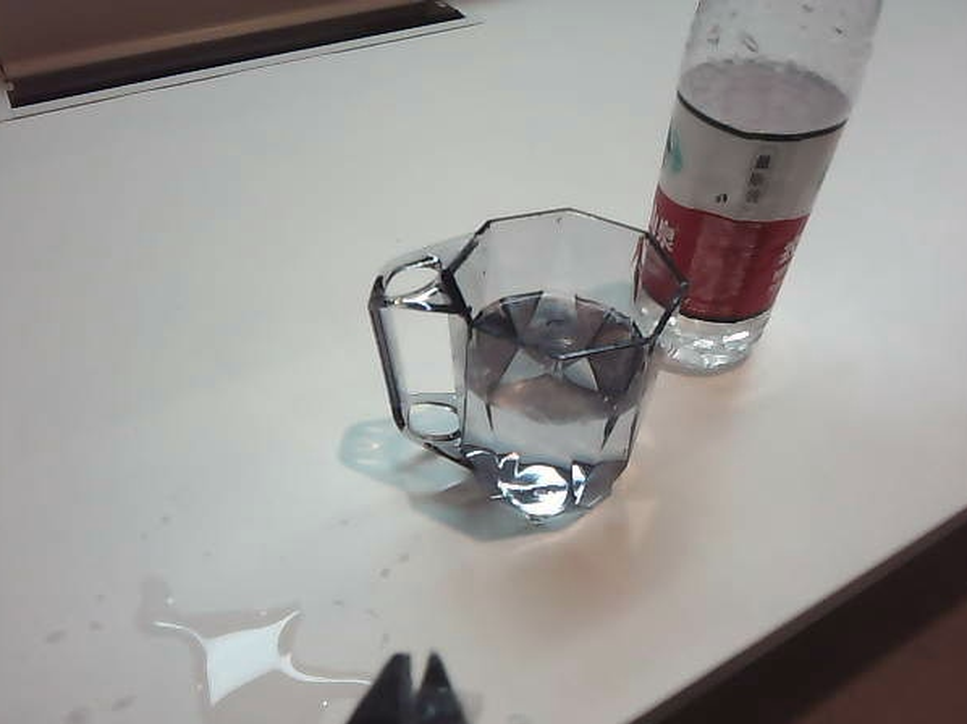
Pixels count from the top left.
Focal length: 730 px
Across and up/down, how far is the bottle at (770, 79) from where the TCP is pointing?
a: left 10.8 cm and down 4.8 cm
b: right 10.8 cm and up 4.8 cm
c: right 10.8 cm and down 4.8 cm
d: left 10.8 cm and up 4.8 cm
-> b: right 10.8 cm and up 4.8 cm
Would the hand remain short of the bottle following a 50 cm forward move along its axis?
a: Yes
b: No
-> b: No
